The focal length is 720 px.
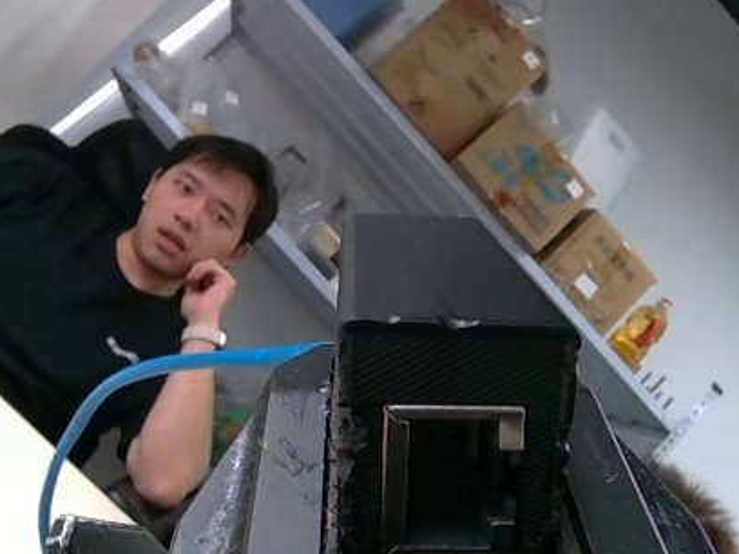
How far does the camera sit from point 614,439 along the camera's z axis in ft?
0.26

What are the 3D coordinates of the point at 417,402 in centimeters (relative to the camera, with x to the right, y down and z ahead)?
(0.4, 1.1, 6.4)

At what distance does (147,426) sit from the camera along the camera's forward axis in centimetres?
97.4

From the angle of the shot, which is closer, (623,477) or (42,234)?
(623,477)

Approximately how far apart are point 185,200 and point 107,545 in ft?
2.96

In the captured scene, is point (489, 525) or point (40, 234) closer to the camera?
point (489, 525)

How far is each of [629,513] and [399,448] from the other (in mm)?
23

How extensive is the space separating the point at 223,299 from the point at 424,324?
3.106ft

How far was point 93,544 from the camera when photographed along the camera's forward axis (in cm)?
11.9

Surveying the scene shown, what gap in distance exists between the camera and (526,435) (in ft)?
0.21

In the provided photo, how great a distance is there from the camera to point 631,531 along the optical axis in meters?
0.06

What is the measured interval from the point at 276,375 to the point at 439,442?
2.3 centimetres

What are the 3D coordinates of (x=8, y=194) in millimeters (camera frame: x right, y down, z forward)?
(-481, -110, 939)

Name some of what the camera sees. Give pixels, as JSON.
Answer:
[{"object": "box", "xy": [459, 66]}]

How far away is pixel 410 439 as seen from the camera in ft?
0.21

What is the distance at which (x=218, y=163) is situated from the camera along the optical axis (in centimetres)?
99.8

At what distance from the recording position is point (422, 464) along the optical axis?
0.07 meters

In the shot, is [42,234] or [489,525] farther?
[42,234]
